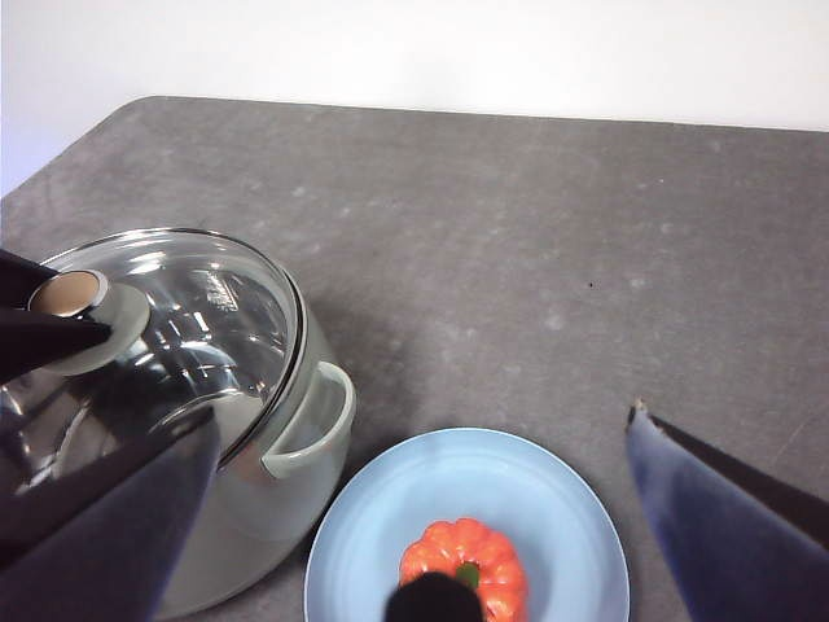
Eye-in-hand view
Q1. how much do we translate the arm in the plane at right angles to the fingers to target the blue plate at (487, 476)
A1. right by 0.05 metres, then down by 0.19 metres

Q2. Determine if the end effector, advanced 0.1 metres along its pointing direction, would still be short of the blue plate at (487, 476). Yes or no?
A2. yes

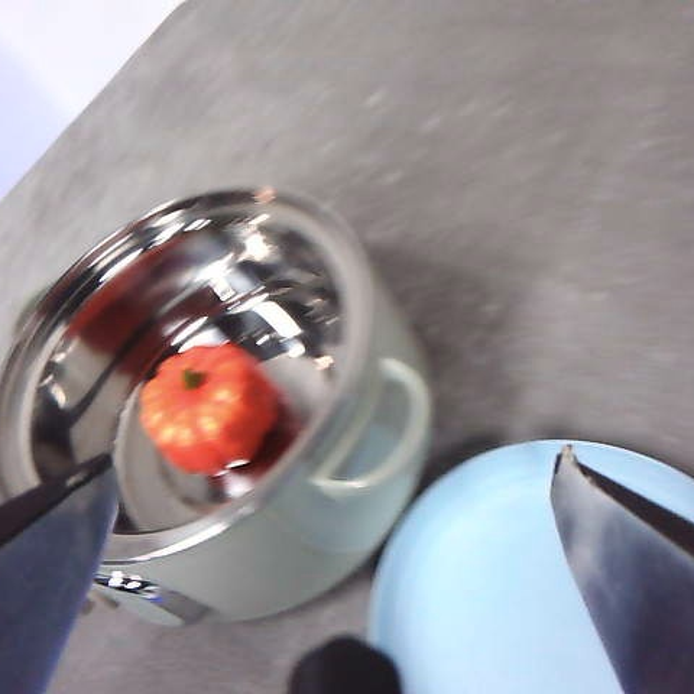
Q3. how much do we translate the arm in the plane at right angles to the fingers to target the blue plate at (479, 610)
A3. right by 0.08 metres, then down by 0.19 metres

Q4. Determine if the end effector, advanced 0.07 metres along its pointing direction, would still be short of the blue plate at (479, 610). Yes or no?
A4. yes

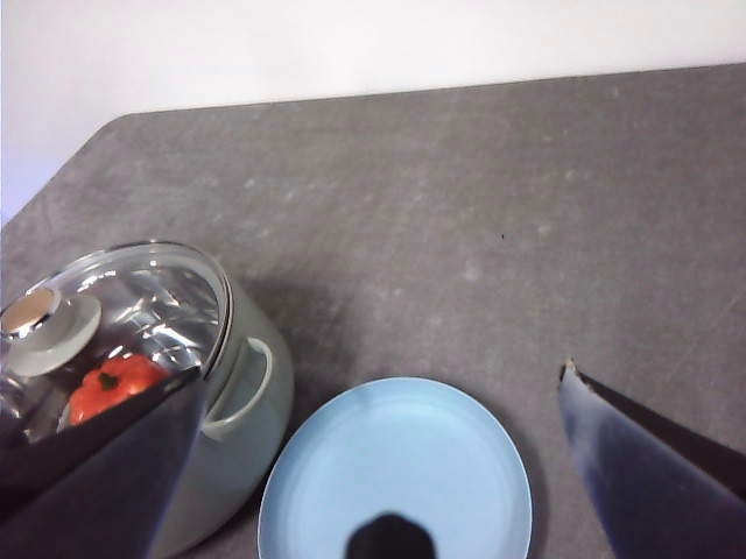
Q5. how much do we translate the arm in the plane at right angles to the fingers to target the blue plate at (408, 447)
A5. right by 0.02 metres, then down by 0.21 metres

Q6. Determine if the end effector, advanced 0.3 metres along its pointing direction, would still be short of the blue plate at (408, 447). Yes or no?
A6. no

